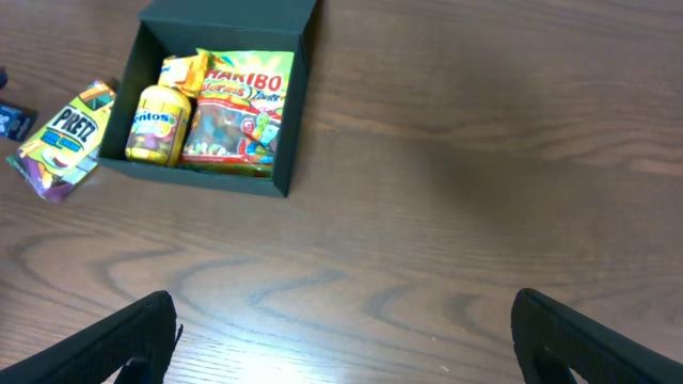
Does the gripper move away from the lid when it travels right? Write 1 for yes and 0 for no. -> 1
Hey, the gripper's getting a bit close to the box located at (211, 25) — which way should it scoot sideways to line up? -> left
